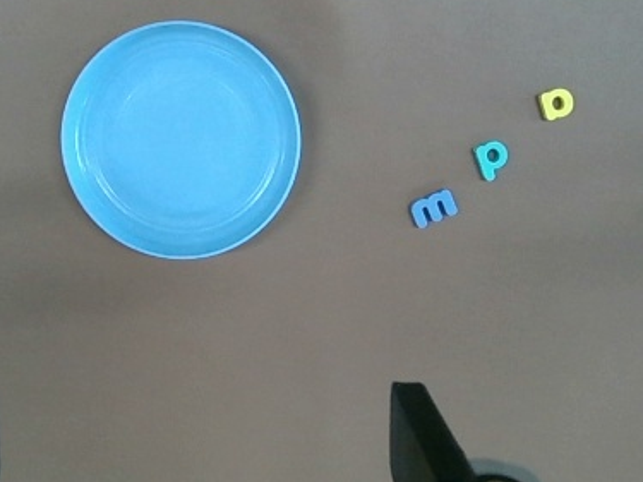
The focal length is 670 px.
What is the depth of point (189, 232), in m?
0.568
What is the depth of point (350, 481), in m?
0.609
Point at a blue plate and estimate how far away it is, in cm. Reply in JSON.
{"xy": [180, 139], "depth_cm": 56.3}
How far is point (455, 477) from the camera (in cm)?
11.3
